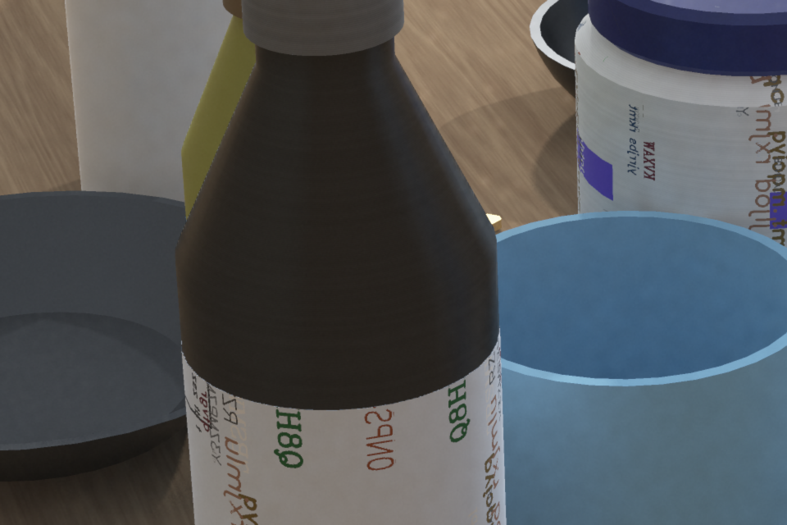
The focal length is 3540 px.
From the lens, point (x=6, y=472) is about 86 cm away.
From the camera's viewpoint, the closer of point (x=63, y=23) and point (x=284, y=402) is point (x=284, y=402).
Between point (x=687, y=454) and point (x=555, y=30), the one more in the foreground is point (x=687, y=454).
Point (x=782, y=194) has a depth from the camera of 79 cm.
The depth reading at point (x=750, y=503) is 74 cm.
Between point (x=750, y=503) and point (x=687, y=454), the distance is 2 cm.
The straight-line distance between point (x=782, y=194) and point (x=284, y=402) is 17 cm.
